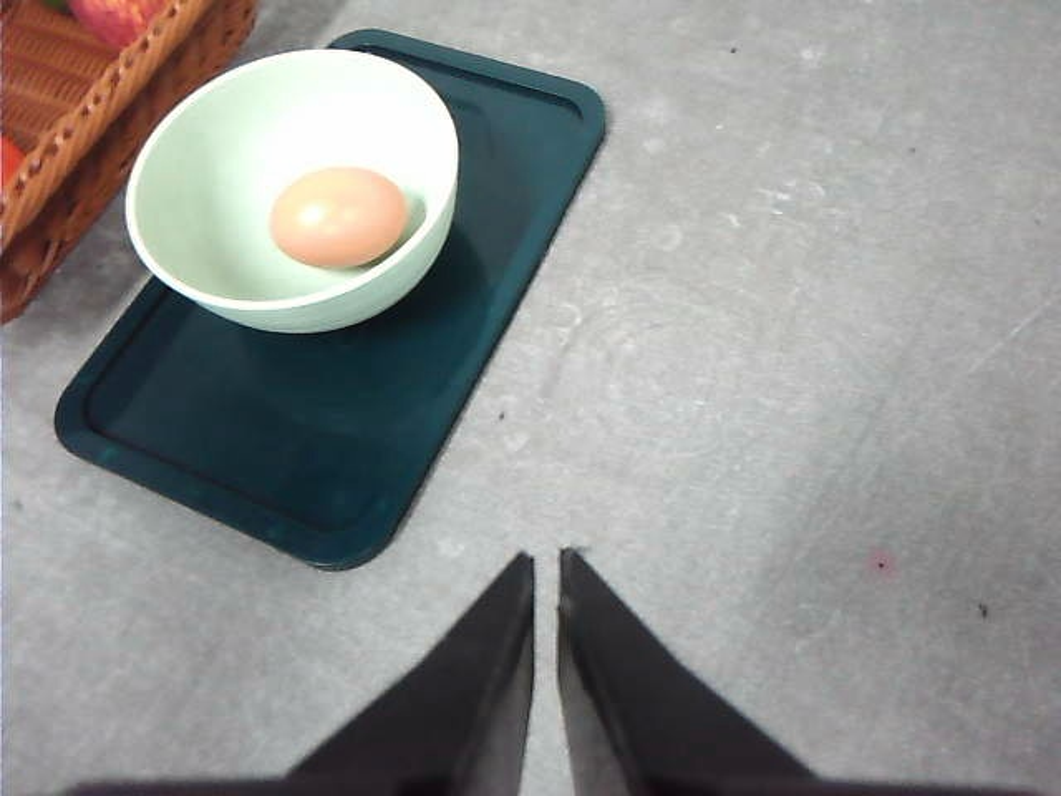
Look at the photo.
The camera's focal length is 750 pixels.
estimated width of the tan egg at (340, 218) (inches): 2.3
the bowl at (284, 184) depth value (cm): 35.0
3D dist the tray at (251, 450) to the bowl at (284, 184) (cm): 12.6
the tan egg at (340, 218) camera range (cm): 31.4
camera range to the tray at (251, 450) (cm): 31.5
